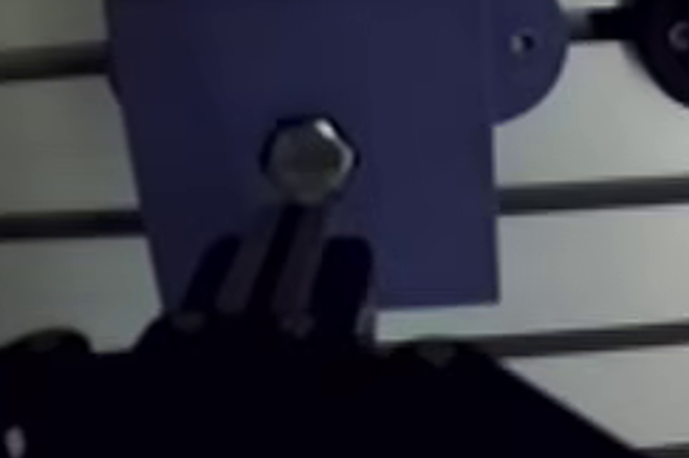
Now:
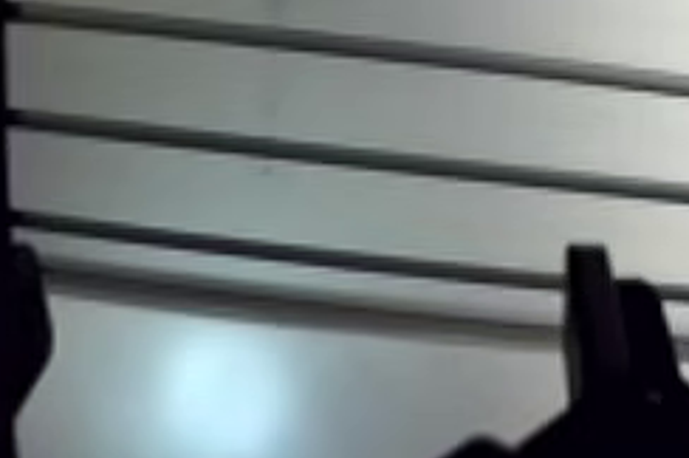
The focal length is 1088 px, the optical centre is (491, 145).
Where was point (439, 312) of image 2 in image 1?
out of view
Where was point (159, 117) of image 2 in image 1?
out of view
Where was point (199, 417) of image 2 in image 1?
out of view
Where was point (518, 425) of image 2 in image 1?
out of view
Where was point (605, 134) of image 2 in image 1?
out of view
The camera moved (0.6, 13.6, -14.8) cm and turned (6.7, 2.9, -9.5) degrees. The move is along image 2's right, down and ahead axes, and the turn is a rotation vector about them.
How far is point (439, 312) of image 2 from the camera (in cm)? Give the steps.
In image 1: out of view, so can't triangulate
Estimated depth ≈ 50.4 cm
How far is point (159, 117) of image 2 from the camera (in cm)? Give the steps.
In image 1: out of view, so can't triangulate
Estimated depth ≈ 46.8 cm
